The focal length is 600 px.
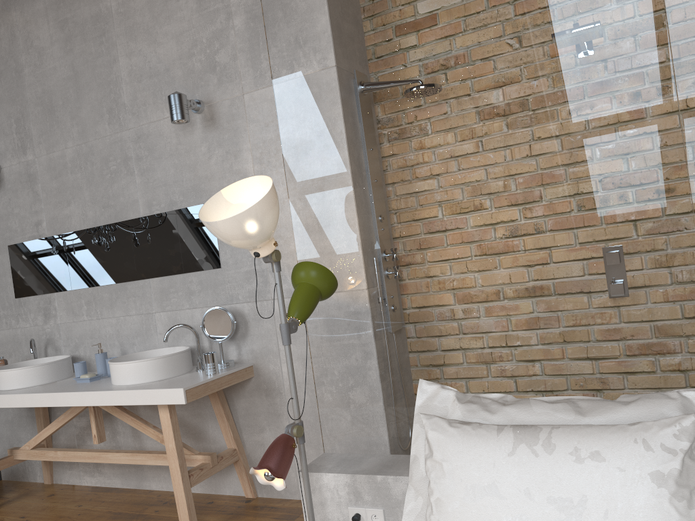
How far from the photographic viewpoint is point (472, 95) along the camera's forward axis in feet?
6.86

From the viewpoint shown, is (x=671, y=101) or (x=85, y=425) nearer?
(x=671, y=101)

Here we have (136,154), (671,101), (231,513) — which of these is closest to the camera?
(671,101)

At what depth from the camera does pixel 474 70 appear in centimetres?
208

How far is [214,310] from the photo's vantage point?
3318 mm

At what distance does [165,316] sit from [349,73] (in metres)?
2.03

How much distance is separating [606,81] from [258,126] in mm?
1877

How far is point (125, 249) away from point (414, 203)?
2.23 meters

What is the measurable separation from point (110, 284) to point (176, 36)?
5.17 feet

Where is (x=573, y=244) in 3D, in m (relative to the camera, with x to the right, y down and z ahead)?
(0.74, -0.05, 1.97)

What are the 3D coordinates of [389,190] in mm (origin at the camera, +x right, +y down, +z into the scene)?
(156, -263, 2252)

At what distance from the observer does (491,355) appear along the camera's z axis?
2.12 m

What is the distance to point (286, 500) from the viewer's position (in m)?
3.30

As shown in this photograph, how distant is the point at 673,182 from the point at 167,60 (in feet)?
9.16

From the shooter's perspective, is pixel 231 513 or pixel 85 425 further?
pixel 85 425

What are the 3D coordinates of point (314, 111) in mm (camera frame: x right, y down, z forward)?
(-130, -587, 2372)

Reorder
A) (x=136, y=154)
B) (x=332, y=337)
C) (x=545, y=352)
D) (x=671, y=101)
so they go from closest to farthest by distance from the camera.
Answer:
(x=671, y=101)
(x=545, y=352)
(x=332, y=337)
(x=136, y=154)

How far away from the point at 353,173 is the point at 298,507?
1878mm

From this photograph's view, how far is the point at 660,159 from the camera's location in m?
1.85

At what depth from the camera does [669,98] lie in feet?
5.99

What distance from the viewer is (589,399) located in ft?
5.80

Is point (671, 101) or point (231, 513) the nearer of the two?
point (671, 101)

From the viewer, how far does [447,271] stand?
85.5 inches
